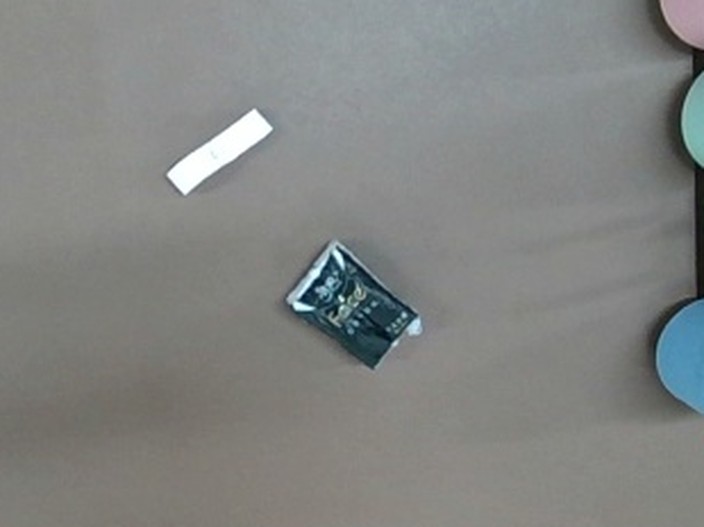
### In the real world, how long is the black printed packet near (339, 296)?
7.6 cm

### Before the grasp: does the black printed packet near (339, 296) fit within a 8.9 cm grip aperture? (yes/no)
Yes

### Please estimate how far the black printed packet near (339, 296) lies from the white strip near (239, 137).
12.3 cm

